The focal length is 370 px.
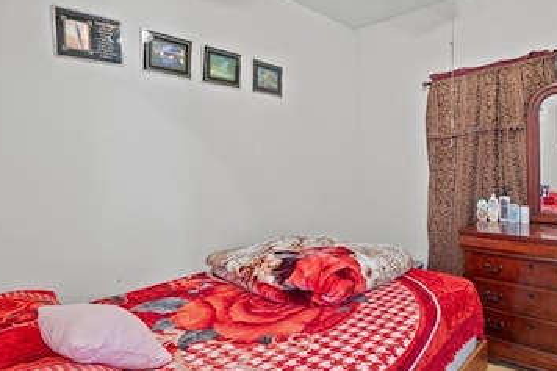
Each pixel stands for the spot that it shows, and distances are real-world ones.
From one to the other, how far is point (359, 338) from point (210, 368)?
1.66 feet

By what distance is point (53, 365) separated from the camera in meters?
1.12

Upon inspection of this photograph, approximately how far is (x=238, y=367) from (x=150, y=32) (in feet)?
6.10

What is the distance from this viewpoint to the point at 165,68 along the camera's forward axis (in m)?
2.30

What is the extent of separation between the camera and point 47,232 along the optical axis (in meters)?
2.00

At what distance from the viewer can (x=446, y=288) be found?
172cm

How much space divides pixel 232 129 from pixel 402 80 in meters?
1.54

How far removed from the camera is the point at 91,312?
1332 millimetres

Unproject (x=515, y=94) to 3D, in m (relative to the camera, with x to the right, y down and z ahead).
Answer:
(1.67, -0.64, 2.25)

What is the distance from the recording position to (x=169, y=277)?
237 centimetres

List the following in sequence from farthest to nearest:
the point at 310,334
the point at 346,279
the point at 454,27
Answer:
the point at 454,27 → the point at 346,279 → the point at 310,334

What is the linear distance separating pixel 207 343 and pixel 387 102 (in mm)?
2505

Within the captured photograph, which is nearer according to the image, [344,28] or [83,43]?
[83,43]

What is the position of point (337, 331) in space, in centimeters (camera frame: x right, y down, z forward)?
(24, 55, 139)

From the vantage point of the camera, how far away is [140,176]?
7.36 ft

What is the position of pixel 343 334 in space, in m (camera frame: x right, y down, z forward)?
(0.26, 0.56, 1.36)

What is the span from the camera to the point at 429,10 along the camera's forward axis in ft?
9.16

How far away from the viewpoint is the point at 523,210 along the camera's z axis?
7.18 ft

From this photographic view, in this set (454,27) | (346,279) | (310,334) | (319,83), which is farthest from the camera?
(319,83)

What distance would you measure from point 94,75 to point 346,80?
203 centimetres

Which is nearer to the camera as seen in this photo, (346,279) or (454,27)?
(346,279)

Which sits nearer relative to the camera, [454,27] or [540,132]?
[540,132]

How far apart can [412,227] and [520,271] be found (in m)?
1.18
